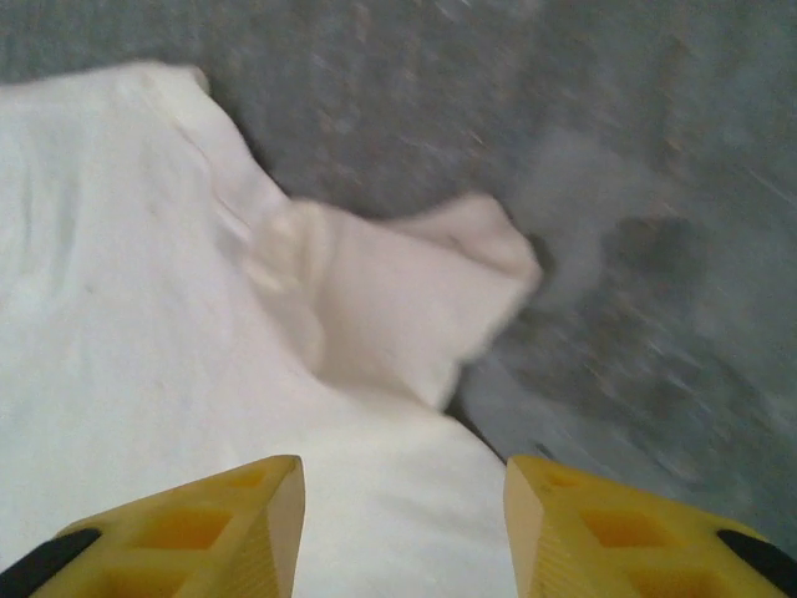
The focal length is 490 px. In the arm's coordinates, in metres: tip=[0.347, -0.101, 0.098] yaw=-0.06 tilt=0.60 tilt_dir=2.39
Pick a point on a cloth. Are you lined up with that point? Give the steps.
Cloth: pixel (203, 323)
Where the gripper would land if lowered vertically: (519, 379)
Offset right in the image ≈ -0.150 m
Offset up in the image ≈ 0.010 m
Image right, in the arm's axes = (cos(yaw), sin(yaw)) = (cos(-0.06), sin(-0.06)) = (0.998, -0.060)
Image up, in the arm's axes = (-sin(yaw), cos(yaw)) = (0.060, 0.998)
Move = offset right × image right + offset up × image up = -0.150 × (0.998, -0.060) + 0.010 × (0.060, 0.998) = (-0.149, 0.019) m
New position = tip + move = (0.347, -0.101) + (-0.149, 0.019) = (0.198, -0.082) m
Distance to move = √((-0.149)² + 0.019²) = 0.150 m
Lined up (within 0.02 m)? 0.150 ≥ 0.02, so no
